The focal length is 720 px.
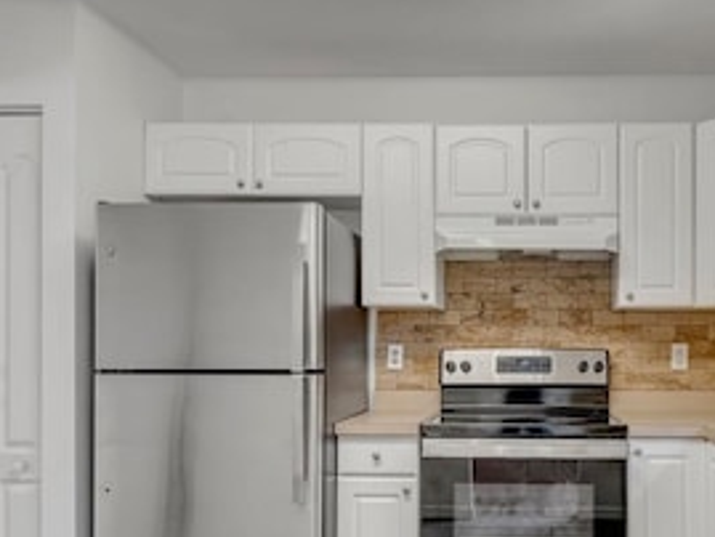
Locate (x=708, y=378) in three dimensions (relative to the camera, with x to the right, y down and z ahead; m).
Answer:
(1.60, 0.50, 2.98)

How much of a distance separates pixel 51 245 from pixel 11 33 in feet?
2.64

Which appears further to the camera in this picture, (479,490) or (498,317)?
(498,317)

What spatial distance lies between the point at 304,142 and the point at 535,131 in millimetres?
986

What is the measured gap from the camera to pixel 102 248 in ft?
9.21

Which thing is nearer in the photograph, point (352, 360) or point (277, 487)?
point (277, 487)

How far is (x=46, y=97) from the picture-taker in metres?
3.05

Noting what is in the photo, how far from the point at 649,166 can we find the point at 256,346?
67.9 inches

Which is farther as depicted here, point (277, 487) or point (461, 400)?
point (461, 400)

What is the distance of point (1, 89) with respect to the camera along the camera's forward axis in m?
3.10

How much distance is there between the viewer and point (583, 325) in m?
3.15

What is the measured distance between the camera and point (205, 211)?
8.97 ft

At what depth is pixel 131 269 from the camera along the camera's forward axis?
2779mm

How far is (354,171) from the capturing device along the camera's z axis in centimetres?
319

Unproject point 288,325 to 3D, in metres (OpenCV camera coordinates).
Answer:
(-0.21, 0.21, 2.62)

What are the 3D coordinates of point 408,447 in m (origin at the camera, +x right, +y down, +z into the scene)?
(0.20, 0.68, 2.69)

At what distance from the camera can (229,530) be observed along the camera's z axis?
2602 millimetres

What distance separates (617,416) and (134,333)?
194cm

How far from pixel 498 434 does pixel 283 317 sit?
880 mm

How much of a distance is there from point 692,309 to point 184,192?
2276 millimetres

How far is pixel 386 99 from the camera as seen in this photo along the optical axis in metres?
3.50
